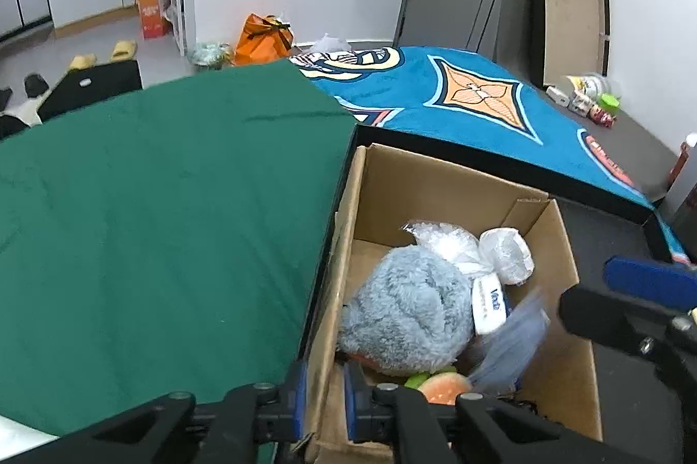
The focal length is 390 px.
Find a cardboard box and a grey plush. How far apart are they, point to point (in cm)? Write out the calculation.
Cardboard box: pixel (156, 25), depth: about 156.4 cm
Grey plush: pixel (407, 321), depth: about 22.1 cm
Gap across the image: about 163.3 cm
Depth gap = 156.4 - 22.1 = 134.3 cm
Total distance = sqrt(gap across the image^2 + depth gap^2) = sqrt(163.3^2 + 134.3^2) = 211.4 cm
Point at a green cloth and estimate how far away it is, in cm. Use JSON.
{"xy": [130, 250], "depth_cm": 33.1}
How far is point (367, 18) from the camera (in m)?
1.447
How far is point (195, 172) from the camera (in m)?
0.394
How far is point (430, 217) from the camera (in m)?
0.297
